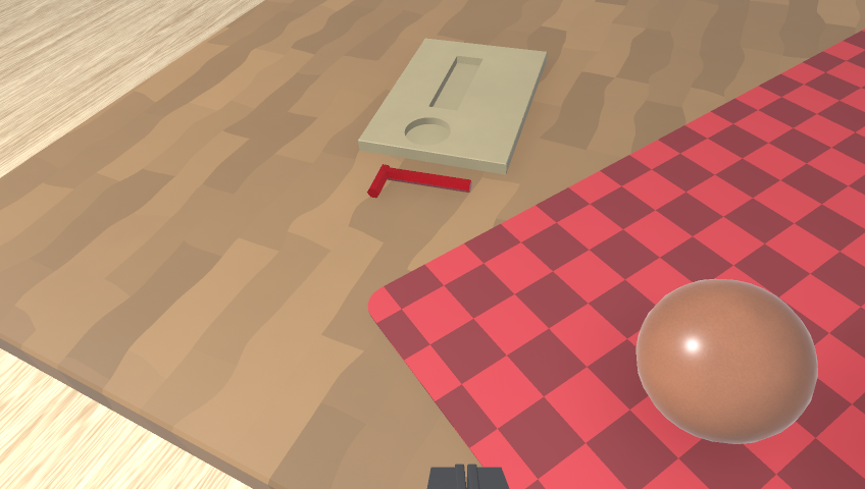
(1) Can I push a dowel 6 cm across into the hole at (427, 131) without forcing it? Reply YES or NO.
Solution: NO
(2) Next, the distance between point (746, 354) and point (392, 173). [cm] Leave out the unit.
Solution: 23
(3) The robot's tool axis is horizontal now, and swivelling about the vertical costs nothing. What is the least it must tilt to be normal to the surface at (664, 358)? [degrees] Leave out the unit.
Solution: 26
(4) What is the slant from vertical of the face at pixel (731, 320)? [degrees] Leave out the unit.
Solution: 78
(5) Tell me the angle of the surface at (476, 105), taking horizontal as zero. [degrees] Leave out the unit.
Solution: 0
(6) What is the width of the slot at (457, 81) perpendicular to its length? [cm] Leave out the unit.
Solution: 2
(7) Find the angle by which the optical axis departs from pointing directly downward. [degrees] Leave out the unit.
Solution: 43
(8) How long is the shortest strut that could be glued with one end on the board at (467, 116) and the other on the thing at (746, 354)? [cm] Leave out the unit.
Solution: 15
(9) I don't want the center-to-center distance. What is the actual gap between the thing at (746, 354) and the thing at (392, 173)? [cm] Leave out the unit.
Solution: 14
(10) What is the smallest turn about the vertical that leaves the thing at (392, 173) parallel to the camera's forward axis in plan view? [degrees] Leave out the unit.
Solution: 71
